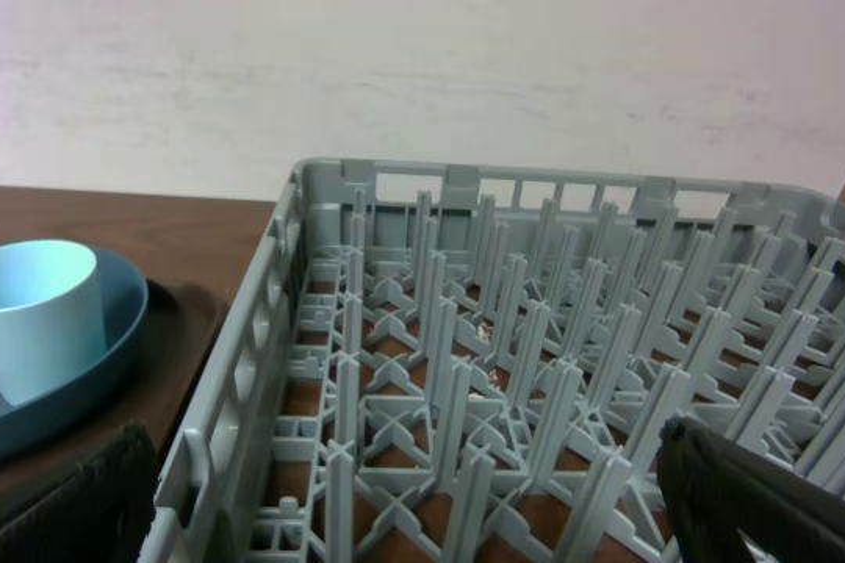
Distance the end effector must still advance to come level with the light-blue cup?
15.8 centimetres
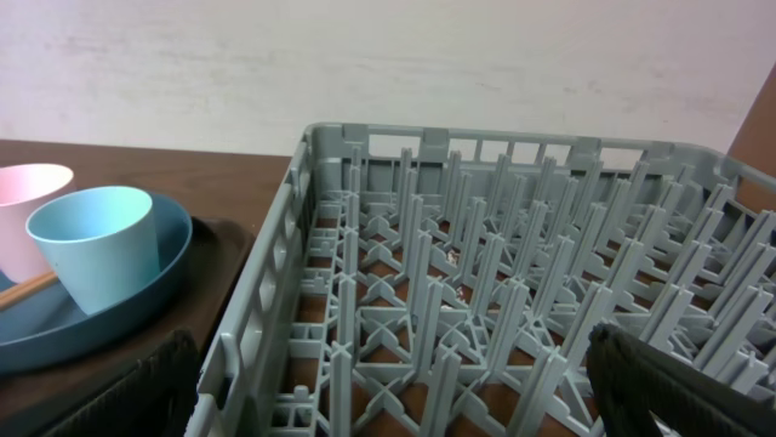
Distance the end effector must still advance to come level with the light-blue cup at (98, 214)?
20.6 centimetres
